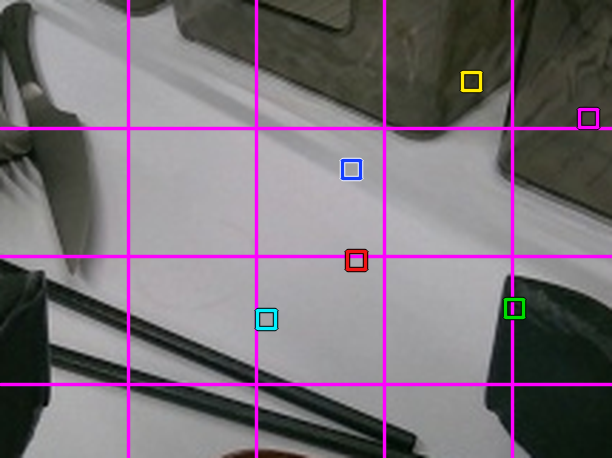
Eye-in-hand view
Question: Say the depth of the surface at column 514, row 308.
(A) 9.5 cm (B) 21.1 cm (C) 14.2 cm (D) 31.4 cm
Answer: A

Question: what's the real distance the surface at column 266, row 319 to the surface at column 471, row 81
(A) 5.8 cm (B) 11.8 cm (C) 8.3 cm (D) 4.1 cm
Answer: B

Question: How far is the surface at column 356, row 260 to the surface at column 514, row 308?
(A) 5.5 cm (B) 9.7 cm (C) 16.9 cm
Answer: B

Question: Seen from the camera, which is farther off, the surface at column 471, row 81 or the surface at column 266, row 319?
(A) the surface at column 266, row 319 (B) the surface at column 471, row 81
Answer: B

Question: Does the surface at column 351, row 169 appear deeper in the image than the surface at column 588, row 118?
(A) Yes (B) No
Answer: A

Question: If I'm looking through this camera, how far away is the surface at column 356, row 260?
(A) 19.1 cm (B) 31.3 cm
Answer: A

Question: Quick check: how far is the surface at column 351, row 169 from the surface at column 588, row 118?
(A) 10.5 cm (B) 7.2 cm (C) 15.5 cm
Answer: B

